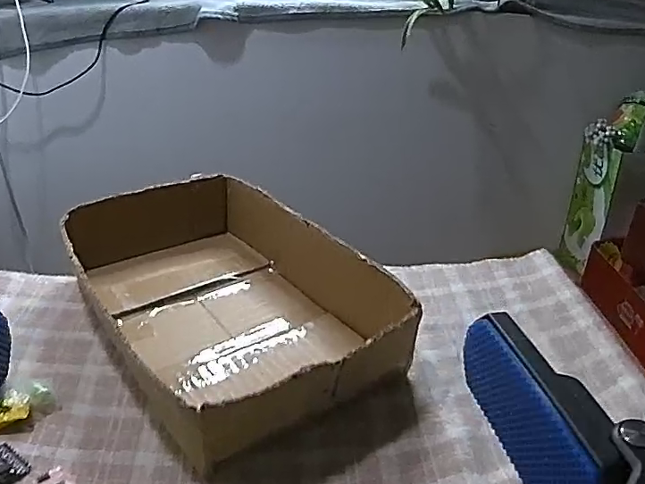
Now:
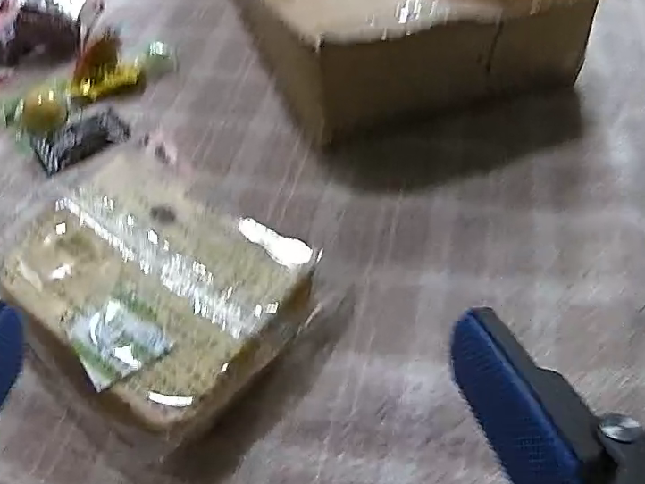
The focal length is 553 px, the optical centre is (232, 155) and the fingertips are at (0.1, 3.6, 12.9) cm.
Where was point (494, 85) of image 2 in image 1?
[340, 399]
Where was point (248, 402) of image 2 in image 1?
out of view
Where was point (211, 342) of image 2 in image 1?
out of view
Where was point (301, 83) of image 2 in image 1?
[179, 426]
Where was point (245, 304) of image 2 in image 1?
out of view
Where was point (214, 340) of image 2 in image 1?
out of view
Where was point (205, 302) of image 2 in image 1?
out of view
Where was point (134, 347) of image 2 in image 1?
out of view
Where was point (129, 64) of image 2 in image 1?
[18, 403]
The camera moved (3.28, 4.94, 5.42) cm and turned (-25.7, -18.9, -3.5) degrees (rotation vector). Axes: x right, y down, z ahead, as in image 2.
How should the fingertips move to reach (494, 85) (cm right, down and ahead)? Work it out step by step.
Same point in image 1: (340, 399)
Lens distortion: too large to triangulate
Depth ≈ 24.7 cm
Right of the camera ≈ 12.8 cm
Down from the camera ≈ -3.5 cm
From the fingertips = (right, down, depth) - fingertips = (12.8, -3.5, 24.7) - (0.1, 3.6, 12.9) = (12.7, -7.1, 11.8) cm
Between the fingers? no
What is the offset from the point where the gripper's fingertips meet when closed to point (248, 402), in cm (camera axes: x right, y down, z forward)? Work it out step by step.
Same point in image 1: out of view, so can't triangulate
Depth ≈ 17.8 cm
Right of the camera ≈ 0.6 cm
Down from the camera ≈ 8.6 cm
From the fingertips = (right, down, depth) - fingertips = (0.6, 8.6, 17.8) - (0.1, 3.6, 12.9) = (0.5, 5.0, 4.9) cm
Between the fingers? no
